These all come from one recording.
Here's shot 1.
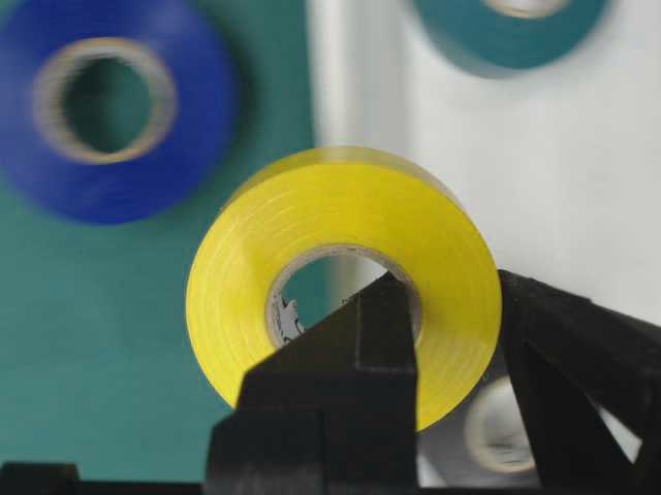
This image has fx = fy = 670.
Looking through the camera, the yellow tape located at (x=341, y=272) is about 241 millimeters away.
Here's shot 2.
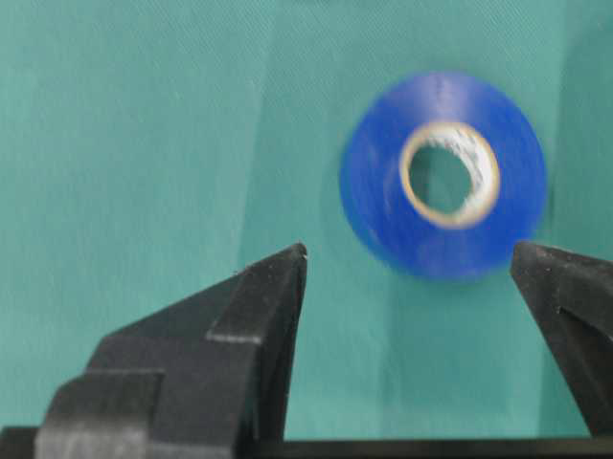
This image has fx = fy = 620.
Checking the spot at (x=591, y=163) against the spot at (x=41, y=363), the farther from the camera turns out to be the spot at (x=591, y=163).
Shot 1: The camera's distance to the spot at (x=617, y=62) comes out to 257 millimeters.
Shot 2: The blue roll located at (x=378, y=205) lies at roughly 221 millimeters from the camera.
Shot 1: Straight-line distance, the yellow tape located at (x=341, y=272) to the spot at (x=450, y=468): 82 millimeters.
